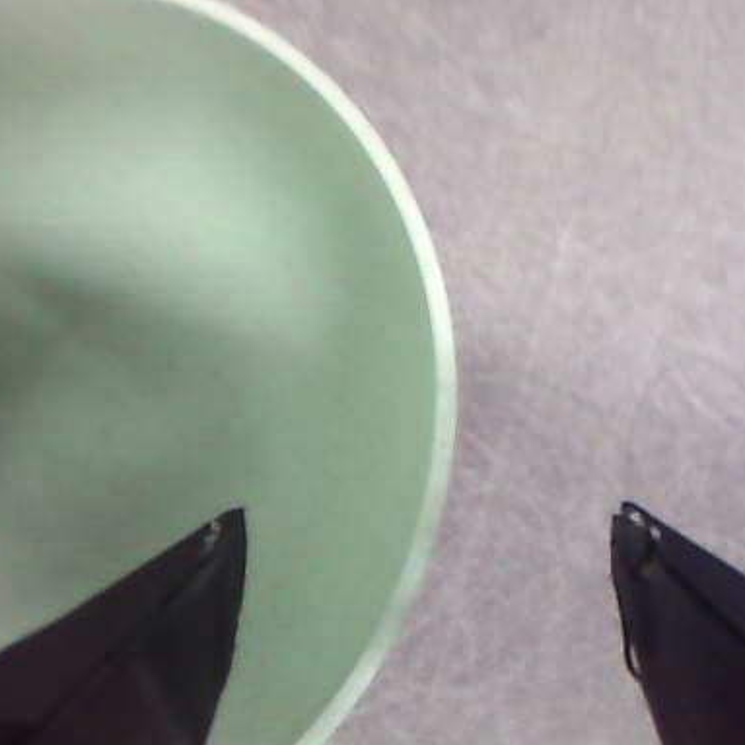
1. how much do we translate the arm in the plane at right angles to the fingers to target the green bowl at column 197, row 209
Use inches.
2.4 to the left, 1.1 up
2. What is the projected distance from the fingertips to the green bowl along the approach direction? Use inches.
4.7
